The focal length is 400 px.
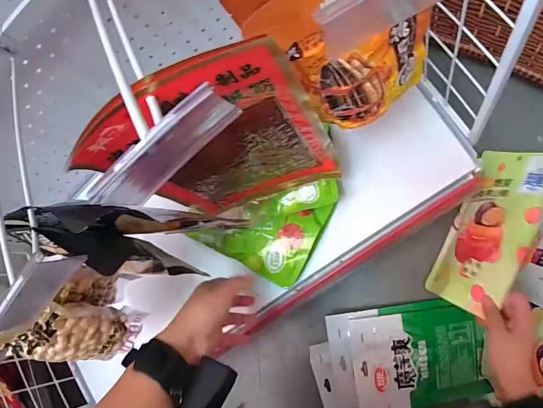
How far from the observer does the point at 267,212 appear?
1.611ft

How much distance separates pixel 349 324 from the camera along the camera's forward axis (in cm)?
56.8

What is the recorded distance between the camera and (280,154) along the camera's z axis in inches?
14.58

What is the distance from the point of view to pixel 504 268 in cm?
40.3

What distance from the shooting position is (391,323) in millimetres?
555

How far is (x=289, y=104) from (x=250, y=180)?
138mm

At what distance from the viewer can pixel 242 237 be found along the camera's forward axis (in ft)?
1.651

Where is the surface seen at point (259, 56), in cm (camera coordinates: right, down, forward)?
(-1.1, -8.6, 22.4)

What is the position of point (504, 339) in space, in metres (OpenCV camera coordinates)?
(0.248, 0.143, 0.357)

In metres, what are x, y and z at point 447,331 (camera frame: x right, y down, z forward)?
(0.262, 0.190, 0.536)

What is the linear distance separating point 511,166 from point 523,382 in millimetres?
295

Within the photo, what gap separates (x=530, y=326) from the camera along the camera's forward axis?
0.358 meters

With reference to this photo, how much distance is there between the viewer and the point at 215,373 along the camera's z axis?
325 millimetres

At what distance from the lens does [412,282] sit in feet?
2.022
